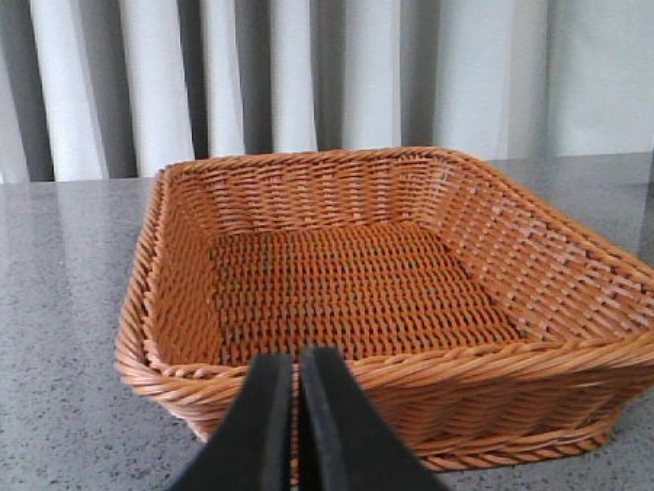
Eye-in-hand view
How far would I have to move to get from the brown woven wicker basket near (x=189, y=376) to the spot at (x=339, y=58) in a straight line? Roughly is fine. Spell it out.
Fifty-five centimetres.
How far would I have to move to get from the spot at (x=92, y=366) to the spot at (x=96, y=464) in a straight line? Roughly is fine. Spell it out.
Eight centimetres.
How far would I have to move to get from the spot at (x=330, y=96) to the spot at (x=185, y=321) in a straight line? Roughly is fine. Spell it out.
Forty-six centimetres.
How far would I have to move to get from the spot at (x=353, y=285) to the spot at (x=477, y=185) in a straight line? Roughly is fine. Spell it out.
Twelve centimetres.
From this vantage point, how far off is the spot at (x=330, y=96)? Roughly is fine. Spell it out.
Seventy-five centimetres.
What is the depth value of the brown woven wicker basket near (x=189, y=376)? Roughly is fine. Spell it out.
Twenty-five centimetres.
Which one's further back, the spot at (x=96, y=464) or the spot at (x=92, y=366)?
The spot at (x=92, y=366).
